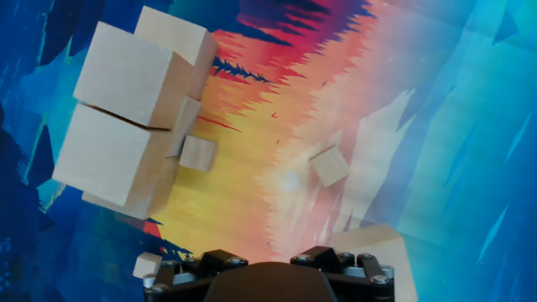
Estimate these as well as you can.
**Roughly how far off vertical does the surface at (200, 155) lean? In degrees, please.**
86

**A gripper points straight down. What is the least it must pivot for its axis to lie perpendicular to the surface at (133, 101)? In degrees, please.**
1

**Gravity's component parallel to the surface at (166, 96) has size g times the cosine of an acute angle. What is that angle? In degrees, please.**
1

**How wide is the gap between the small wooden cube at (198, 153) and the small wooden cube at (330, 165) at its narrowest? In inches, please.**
4

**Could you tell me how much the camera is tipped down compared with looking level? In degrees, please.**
87

